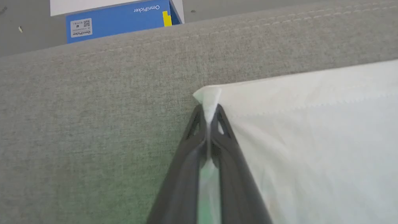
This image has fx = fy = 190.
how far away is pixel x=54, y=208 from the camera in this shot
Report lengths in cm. 10.7 cm
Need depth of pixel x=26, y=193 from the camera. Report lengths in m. 0.110 m
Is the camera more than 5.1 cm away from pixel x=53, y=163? Yes
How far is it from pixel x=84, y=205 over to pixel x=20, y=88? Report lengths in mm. 83 mm
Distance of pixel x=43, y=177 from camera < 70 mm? No
